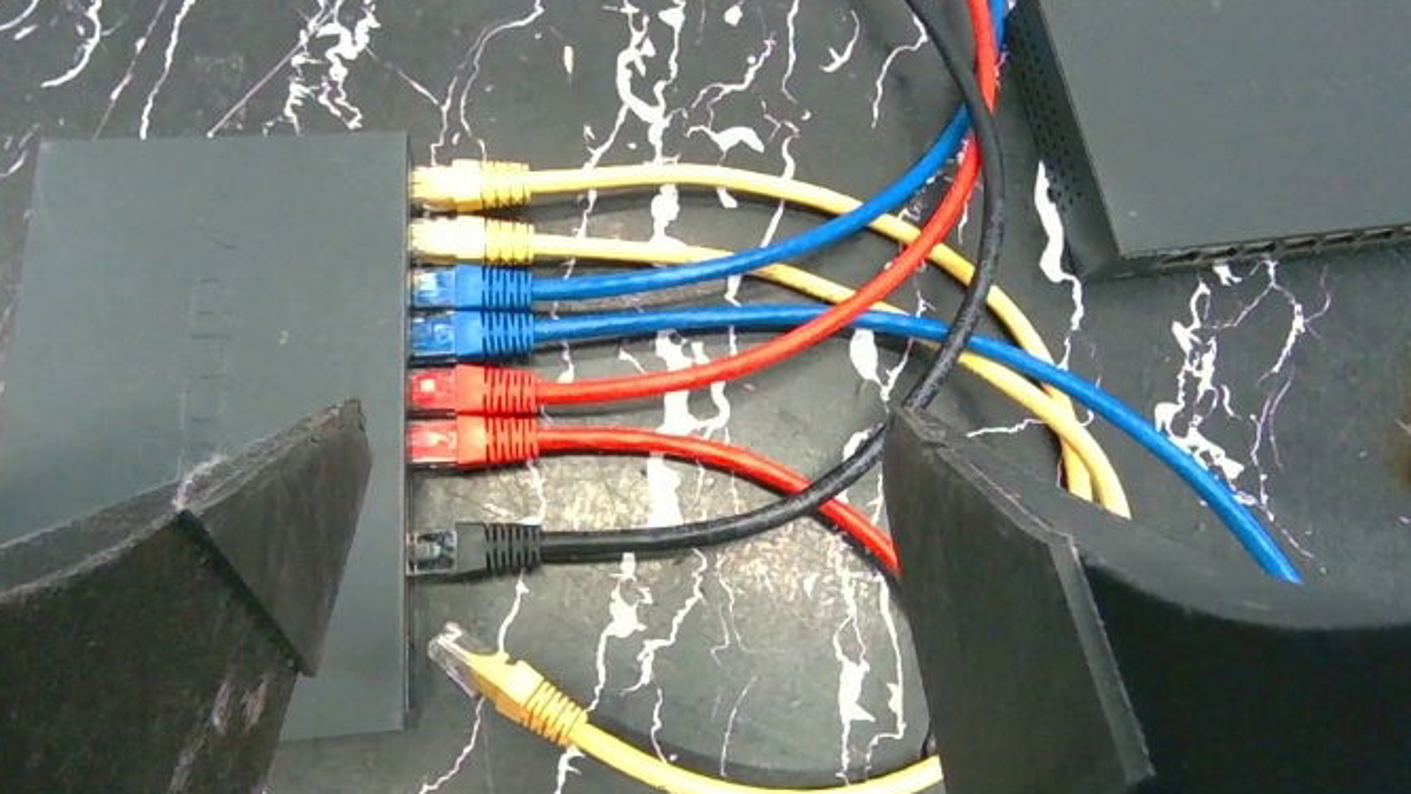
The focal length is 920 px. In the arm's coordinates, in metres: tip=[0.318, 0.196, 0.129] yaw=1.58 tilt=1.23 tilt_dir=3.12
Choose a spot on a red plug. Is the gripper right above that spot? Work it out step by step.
Red plug: at (470, 386)
Where the gripper would land: (609, 522)
Offset right in the picture: about -0.039 m
Offset up in the picture: about 0.035 m
Picture right, in the arm's axes = (cos(yaw), sin(yaw)) = (cos(1.58), sin(1.58)) = (-0.009, 1.000)
Picture up, in the arm's axes = (-sin(yaw), cos(yaw)) = (-1.000, -0.009)
Move = offset right * picture right + offset up * picture up = -0.039 * (-0.009, 1.000) + 0.035 * (-1.000, -0.009) = (-0.035, -0.039) m
Target = tip + move = (0.318, 0.196) + (-0.035, -0.039) = (0.283, 0.157) m
Length of the move = sqrt((-0.035)^2 + (-0.039)^2) = 0.052 m
Lined up (within 0.02 m)? 0.052 >= 0.02, so no
